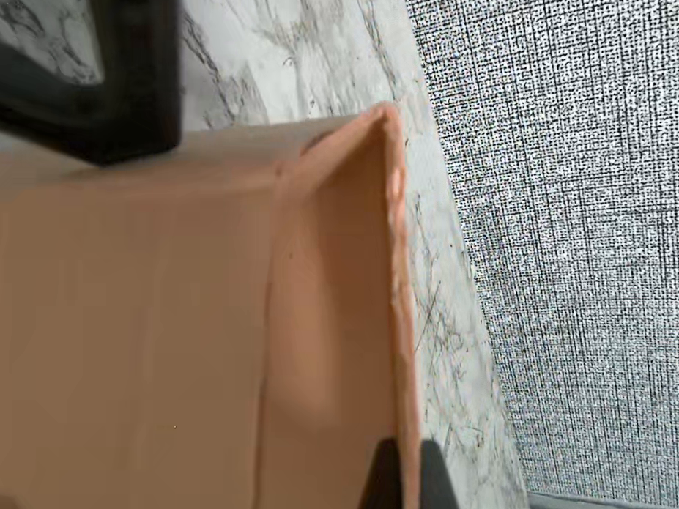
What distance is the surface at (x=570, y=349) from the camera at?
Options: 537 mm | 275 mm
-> 537 mm
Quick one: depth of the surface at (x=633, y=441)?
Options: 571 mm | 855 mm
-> 571 mm
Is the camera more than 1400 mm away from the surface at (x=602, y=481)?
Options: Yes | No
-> No
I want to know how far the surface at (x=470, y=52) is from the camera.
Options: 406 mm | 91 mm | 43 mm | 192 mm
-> 406 mm
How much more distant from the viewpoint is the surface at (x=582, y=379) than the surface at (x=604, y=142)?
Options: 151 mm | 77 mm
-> 151 mm
